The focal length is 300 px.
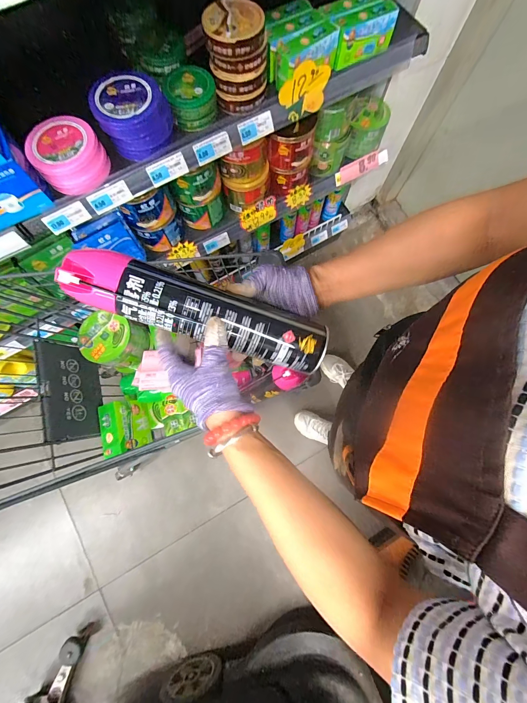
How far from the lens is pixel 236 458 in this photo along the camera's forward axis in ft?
0.950

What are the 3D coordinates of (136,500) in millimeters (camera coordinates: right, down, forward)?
(-513, 601, 1196)

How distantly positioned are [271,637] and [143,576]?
1.750ft

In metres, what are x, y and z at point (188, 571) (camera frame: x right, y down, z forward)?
(-0.284, 0.837, 1.128)

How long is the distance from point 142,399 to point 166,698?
105.6 centimetres

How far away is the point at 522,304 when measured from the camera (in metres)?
0.182

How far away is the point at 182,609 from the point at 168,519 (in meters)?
0.317

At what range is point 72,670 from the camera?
1.113 m

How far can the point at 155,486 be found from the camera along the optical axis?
3.928 ft

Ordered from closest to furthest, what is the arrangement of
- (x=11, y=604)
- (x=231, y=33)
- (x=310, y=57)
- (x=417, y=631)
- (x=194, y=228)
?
(x=417, y=631) < (x=231, y=33) < (x=310, y=57) < (x=194, y=228) < (x=11, y=604)

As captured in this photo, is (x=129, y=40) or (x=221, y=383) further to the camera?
(x=129, y=40)

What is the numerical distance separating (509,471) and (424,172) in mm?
1511

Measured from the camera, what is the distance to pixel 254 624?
1.086m

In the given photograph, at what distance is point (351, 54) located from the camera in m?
0.621

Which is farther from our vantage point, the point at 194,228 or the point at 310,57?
the point at 194,228

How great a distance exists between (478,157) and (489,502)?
1596 millimetres

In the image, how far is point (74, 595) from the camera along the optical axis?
3.801 ft

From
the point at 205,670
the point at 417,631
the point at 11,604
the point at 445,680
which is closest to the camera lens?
the point at 445,680

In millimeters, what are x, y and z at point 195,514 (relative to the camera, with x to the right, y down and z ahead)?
(-271, 644, 1175)

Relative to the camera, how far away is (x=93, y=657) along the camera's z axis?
112.0cm

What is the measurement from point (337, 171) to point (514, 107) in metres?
0.745

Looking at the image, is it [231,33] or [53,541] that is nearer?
[231,33]

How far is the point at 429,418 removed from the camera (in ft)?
0.667
